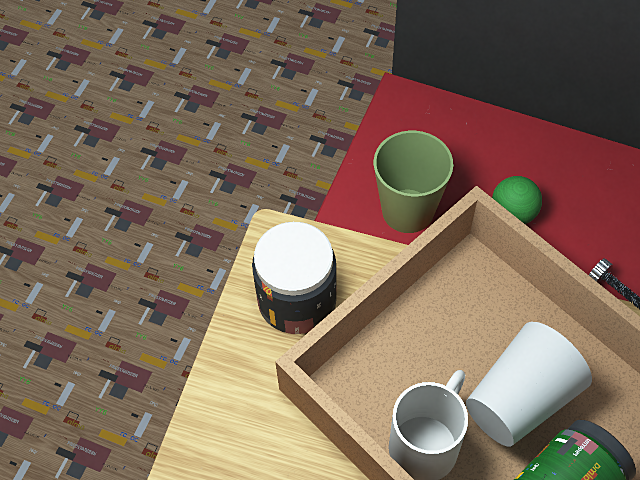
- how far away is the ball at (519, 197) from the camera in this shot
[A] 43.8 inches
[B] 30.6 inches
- A
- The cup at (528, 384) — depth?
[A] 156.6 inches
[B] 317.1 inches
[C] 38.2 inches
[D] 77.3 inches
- C
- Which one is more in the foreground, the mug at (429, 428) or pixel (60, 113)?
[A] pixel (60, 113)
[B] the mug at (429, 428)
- B
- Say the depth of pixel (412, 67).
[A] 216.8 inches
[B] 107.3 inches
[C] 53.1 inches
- C
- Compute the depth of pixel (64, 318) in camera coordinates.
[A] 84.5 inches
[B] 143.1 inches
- A
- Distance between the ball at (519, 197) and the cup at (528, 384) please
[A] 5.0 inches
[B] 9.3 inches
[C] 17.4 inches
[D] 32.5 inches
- B
